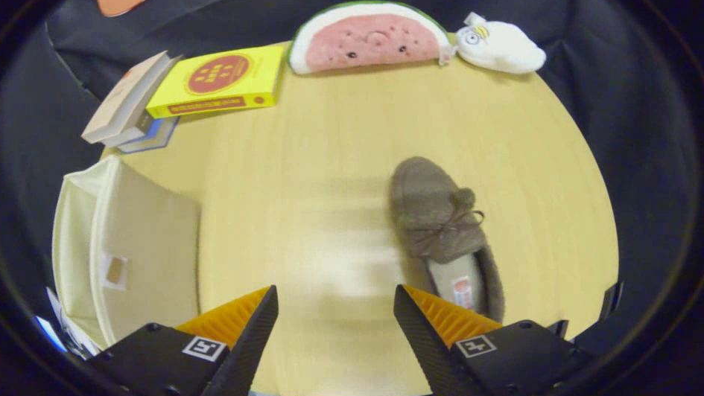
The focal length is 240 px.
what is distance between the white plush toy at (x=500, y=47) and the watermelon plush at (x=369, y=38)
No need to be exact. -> Approx. 0.26 metres.
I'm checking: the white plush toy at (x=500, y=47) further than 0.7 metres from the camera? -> No.
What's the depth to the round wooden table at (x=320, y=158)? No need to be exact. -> Approx. 0.32 metres.
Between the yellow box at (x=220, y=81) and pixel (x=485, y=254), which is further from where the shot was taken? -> The yellow box at (x=220, y=81).
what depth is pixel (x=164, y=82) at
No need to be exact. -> Approx. 0.33 metres.
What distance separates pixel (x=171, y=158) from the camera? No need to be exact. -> Approx. 0.33 metres.
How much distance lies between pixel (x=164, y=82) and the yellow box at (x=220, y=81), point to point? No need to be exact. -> Approx. 0.17 metres.
